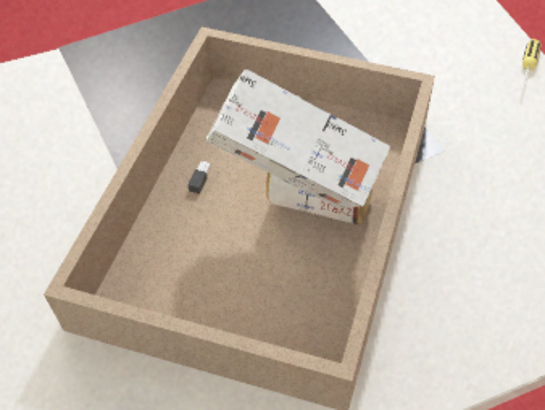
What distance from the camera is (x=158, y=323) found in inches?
27.03

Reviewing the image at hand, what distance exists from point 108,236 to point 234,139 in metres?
0.196

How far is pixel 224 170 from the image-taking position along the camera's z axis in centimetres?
88.4

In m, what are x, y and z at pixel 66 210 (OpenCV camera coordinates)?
(-0.235, 0.006, 0.860)

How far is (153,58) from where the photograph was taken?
3.304 ft

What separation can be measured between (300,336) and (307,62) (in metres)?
0.343

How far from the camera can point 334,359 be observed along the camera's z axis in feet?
2.415

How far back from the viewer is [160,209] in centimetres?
85.3

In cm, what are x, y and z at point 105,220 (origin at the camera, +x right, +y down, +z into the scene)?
(-17.1, 1.5, 76.8)

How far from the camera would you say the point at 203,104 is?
95.0cm

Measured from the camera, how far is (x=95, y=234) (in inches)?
29.72

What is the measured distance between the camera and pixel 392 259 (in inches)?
31.74

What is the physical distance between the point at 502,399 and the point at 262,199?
1.112ft
